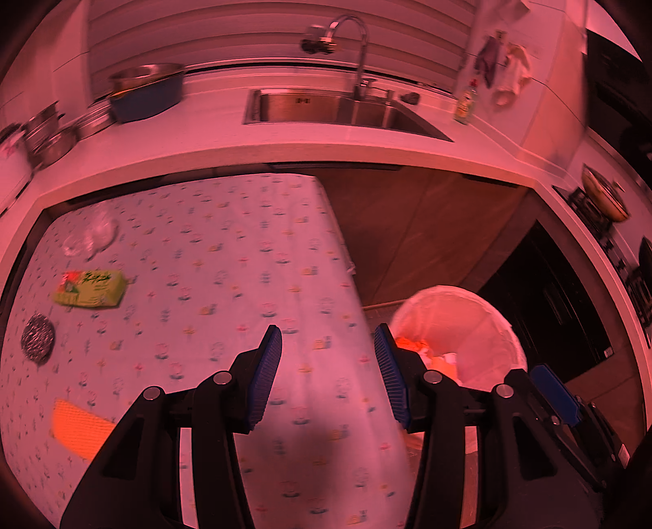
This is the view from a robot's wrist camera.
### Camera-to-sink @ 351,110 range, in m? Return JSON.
{"result_m": 0.804}

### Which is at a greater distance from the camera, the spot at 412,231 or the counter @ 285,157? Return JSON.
{"result": "spot at 412,231"}

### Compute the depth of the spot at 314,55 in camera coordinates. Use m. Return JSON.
{"result_m": 0.726}

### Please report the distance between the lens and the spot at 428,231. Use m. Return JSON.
{"result_m": 0.753}

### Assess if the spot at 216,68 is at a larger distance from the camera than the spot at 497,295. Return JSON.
{"result": false}

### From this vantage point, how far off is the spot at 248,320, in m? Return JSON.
{"result_m": 0.266}

